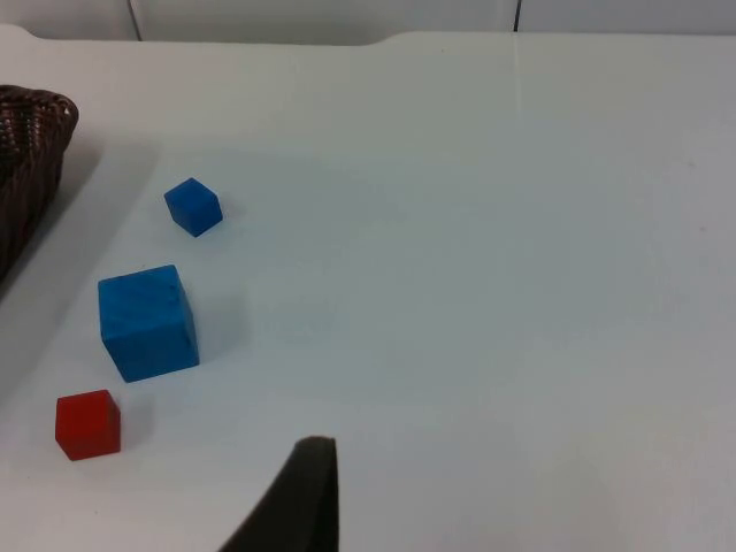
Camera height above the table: 385 mm
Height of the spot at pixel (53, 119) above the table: 70 mm
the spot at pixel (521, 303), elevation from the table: 0 mm
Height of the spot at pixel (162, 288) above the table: 49 mm
